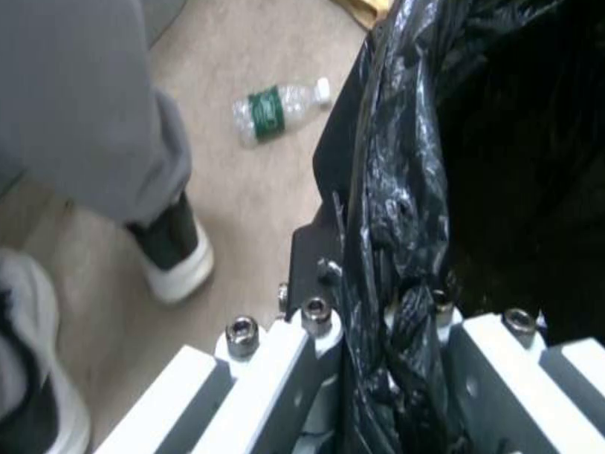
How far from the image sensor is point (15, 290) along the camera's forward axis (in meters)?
0.479

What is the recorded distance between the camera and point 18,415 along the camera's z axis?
39.1cm

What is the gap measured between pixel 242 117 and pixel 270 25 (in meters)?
0.280

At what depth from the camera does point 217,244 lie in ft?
1.872

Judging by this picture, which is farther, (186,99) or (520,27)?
(186,99)

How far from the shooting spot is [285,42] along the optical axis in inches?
30.64

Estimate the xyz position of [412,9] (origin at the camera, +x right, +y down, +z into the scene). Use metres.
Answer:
(0.037, -0.055, 0.120)

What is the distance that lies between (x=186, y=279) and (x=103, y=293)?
15.1 centimetres

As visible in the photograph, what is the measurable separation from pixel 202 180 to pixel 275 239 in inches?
6.56

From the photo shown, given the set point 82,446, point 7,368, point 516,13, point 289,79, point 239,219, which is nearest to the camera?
point 516,13

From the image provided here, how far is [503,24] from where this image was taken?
5.80 inches

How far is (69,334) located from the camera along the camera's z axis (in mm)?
527

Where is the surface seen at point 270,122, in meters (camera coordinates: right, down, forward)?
(-0.055, -0.137, 0.628)

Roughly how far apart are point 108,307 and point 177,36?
20.46 inches

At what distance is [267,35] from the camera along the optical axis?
79.8 cm

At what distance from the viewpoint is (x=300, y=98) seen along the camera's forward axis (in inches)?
25.34

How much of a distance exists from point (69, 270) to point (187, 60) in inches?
16.22

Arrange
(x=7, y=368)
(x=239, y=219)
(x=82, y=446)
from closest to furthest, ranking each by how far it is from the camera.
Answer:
(x=7, y=368)
(x=82, y=446)
(x=239, y=219)

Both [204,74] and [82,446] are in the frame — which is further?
[204,74]

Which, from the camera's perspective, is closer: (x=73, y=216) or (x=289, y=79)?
(x=73, y=216)

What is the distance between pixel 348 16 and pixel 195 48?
1.138 feet

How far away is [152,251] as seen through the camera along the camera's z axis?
0.469 metres

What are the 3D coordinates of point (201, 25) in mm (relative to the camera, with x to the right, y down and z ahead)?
(-240, -358, 846)
